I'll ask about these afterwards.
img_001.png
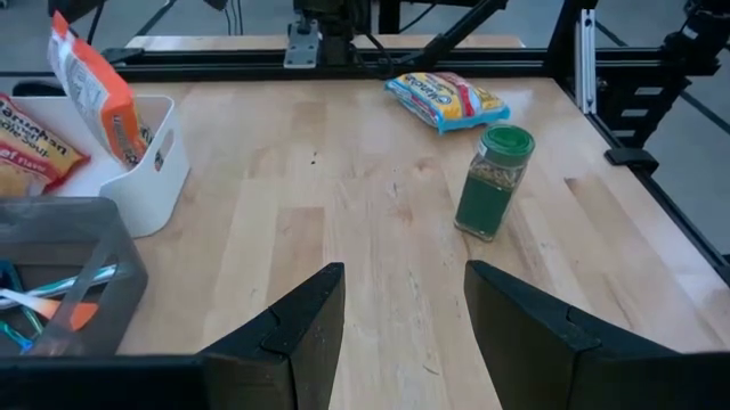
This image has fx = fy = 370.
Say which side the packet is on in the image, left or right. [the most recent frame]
Left
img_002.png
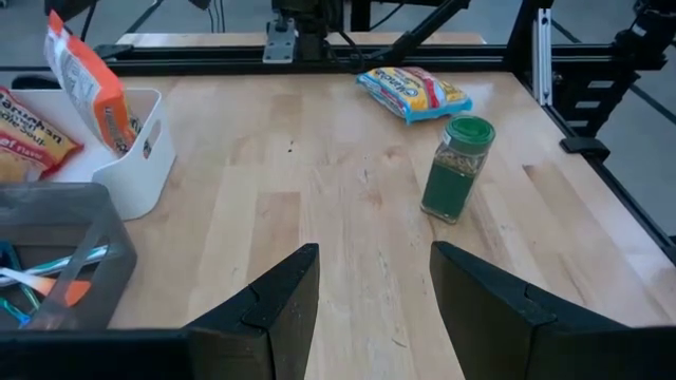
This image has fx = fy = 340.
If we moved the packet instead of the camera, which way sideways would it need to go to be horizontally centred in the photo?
Right
